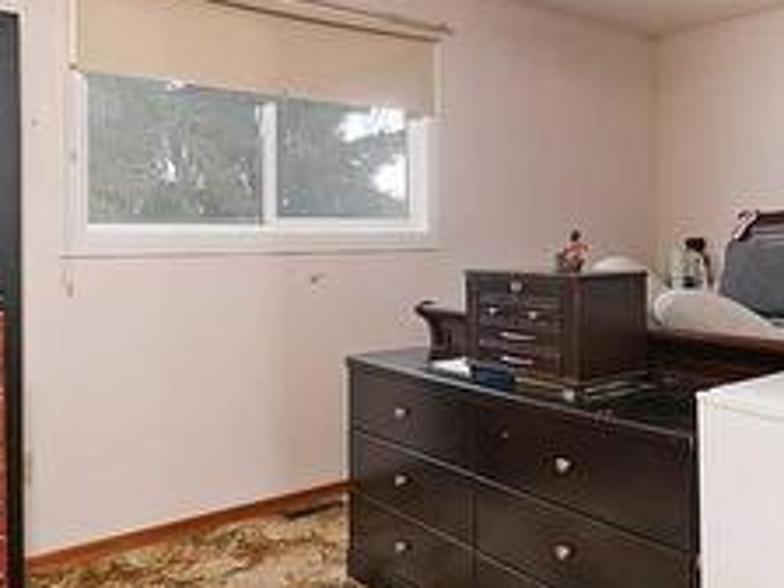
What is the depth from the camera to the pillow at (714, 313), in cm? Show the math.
Edge pixels: (651, 312), (774, 324)
Actual size parallel to the image plane ≈ 31.0 cm
Apparent size = √((774 − 651)² + (324 − 312)²) = 124 px
Focal length ≈ 780 px
Depth = focal length × actual size ÷ apparent size = 780 × 31.0 ÷ 124 = 195.0 cm
